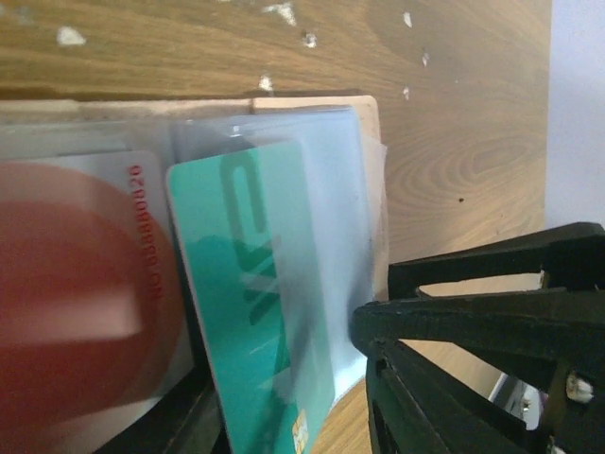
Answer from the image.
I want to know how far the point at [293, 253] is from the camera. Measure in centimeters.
approximately 10.2 cm
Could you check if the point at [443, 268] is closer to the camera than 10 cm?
no
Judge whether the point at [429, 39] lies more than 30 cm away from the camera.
no
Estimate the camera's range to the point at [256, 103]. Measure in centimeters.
approximately 10.2 cm
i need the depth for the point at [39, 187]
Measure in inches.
approximately 2.5 in
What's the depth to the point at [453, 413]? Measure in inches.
approximately 2.4 in
